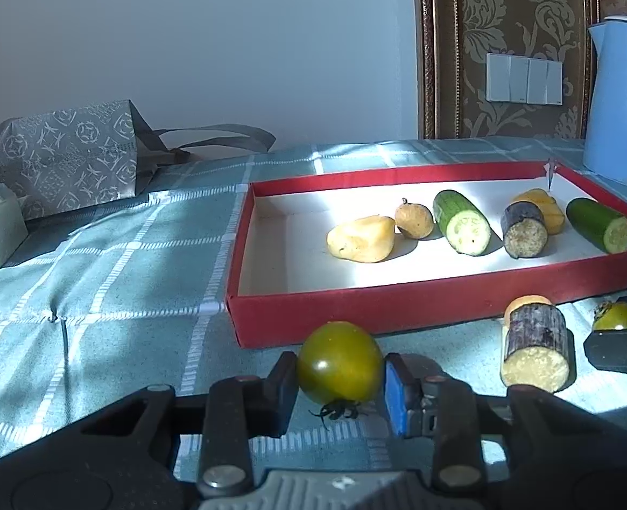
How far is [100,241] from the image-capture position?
0.359 m

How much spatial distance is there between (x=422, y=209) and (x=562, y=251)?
118mm

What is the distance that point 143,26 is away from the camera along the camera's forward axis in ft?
1.977

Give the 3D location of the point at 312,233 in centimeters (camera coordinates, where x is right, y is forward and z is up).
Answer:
(-0.1, 32.4, 1.7)

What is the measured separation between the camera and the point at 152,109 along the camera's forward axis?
674mm

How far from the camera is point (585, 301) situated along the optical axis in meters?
0.216

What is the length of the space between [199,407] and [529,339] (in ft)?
0.464

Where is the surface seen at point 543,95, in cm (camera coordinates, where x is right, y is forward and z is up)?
(43.0, 62.9, 30.9)

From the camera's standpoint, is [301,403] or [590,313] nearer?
[301,403]

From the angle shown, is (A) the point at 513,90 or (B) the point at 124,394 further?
(A) the point at 513,90

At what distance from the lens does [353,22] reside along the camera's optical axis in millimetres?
626

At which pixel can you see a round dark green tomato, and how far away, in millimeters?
[340, 363], 131 millimeters

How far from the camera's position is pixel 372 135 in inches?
28.53

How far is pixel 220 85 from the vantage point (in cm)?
66.6

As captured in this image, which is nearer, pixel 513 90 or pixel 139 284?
pixel 139 284

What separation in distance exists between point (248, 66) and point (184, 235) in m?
0.435

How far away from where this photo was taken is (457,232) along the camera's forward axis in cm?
27.2

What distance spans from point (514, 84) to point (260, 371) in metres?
0.682
